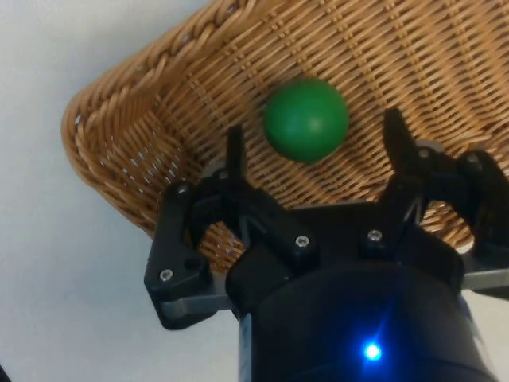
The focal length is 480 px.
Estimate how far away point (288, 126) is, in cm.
23.2
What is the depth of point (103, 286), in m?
0.379
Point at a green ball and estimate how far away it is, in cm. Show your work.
Position in the image: (306, 113)
Opposite edges: (271, 143), (342, 96)
Size in pixels = √((342 − 271)² + (143 − 96)²) = 85 px
True size ≈ 4.1 cm
Depth = focal length × true size / size in pixels = 480 × 4.1 / 85 = 23.2 cm
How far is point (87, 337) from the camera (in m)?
0.416
